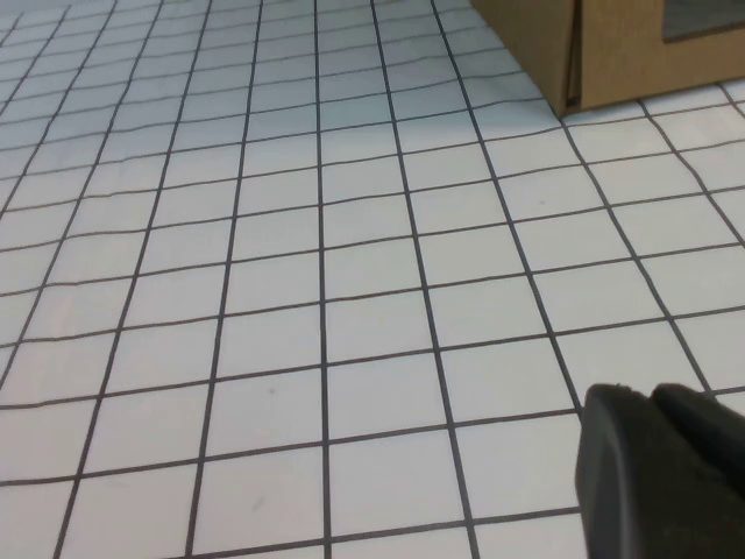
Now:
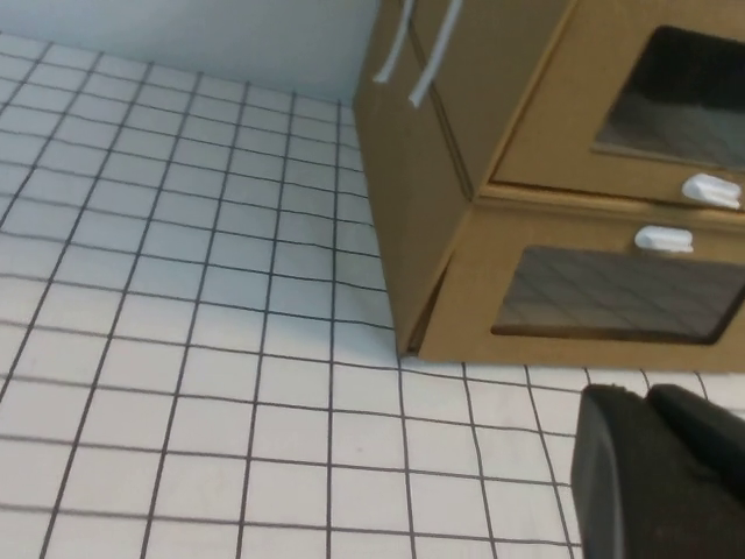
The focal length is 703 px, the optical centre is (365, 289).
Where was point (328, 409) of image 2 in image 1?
[492, 178]
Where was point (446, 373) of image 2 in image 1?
[623, 117]
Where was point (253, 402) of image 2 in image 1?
[404, 192]
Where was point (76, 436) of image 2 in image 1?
[227, 256]
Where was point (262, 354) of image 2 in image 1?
[401, 154]
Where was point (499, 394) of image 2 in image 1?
[696, 117]
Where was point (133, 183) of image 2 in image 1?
[228, 64]
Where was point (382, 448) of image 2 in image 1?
[569, 195]
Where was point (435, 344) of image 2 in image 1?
[598, 82]
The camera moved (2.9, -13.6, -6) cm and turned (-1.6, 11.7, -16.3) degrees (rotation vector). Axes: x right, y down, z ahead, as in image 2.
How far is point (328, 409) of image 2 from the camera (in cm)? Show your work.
Same point in image 1: (492, 178)
Lens distortion: small
Corrected for the turn = (492, 178) rotated by (1.6, -11.7, 16.3) degrees = (377, 180)
Shift in y = 180 − 409 = -229 px
Pixels from centre = 180 − 289 = -109 px
Depth = (focal length × move down − pixels from centre × move ahead) ÷ shift = (703 × (-13.6) − (-109) × (-6)) ÷ (-229) = (-9560.8 − 654) ÷ (-229) = -10214.8 ÷ (-229) = 44.6 cm
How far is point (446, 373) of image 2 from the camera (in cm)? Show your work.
Same point in image 1: (623, 117)
Lens distortion: small
Corrected for the turn = (623, 117) rotated by (1.6, -11.7, 16.3) degrees = (510, 163)
Shift in y = 163 − 373 = -210 px
Pixels from centre = 163 − 289 = -126 px
Depth = (focal length × move down − pixels from centre × move ahead) ÷ shift = (703 × (-13.6) − (-126) × (-6)) ÷ (-210) = (-9560.8 − 756) ÷ (-210) = -10316.8 ÷ (-210) = 49.1 cm
